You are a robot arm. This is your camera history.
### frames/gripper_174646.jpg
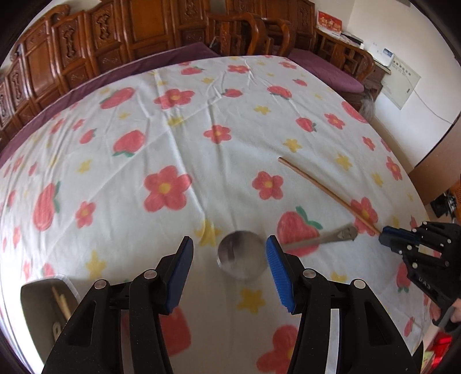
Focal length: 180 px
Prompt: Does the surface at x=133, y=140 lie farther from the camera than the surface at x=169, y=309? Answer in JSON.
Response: {"result": true}

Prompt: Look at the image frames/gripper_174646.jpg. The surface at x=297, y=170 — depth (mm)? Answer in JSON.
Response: {"result_mm": 201}

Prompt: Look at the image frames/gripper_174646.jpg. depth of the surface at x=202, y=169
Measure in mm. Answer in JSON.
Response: {"result_mm": 193}

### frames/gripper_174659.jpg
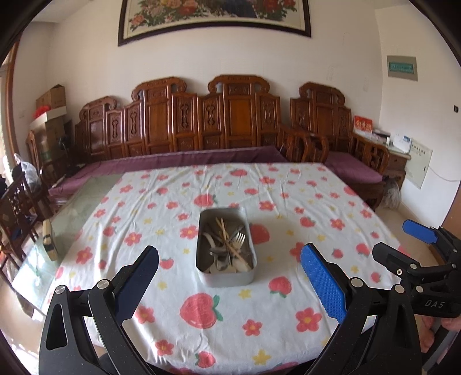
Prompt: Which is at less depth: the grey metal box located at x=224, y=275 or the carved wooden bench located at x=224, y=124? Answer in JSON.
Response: {"result": "grey metal box"}

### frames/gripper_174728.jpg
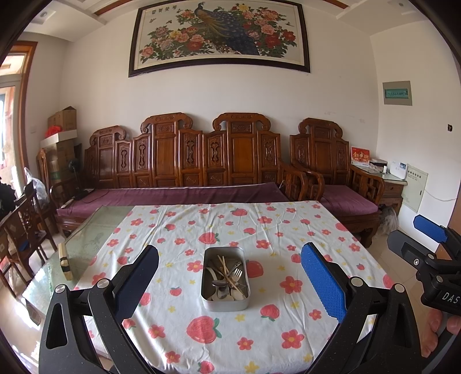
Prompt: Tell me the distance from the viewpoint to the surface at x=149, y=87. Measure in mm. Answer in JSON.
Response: {"result_mm": 1354}

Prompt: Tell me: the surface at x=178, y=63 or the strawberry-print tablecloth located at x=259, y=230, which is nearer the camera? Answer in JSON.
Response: {"result": "strawberry-print tablecloth located at x=259, y=230"}

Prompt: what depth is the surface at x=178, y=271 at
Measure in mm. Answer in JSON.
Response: {"result_mm": 512}

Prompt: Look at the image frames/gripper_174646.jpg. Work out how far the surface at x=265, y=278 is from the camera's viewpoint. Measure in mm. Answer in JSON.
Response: {"result_mm": 144}

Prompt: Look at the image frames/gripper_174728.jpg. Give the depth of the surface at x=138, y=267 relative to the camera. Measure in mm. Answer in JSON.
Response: {"result_mm": 83}

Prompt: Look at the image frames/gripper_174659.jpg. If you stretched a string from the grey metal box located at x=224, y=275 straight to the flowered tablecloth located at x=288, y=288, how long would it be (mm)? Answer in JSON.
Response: {"result_mm": 142}

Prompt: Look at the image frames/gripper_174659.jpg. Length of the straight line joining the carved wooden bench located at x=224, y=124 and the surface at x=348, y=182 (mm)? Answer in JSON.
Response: {"result_mm": 1051}

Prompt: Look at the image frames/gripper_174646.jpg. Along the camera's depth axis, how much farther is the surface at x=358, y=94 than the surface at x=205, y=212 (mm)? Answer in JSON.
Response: {"result_mm": 532}

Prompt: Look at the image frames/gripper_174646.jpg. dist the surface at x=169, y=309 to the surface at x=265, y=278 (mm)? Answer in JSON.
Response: {"result_mm": 103}

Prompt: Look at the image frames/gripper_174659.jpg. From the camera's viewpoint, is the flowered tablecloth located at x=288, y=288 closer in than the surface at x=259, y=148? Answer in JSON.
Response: {"result": true}

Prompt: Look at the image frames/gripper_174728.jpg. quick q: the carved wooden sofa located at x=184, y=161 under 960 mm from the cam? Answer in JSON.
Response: {"result": false}

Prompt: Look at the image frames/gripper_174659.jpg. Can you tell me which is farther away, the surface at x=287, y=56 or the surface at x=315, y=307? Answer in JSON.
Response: {"result": "surface at x=287, y=56"}

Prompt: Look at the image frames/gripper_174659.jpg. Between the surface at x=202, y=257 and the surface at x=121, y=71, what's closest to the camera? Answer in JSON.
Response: {"result": "surface at x=202, y=257"}

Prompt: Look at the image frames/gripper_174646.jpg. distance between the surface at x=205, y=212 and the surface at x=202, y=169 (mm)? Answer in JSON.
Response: {"result_mm": 51}

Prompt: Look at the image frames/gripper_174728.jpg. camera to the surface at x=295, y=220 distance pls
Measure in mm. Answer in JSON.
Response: {"result_mm": 801}

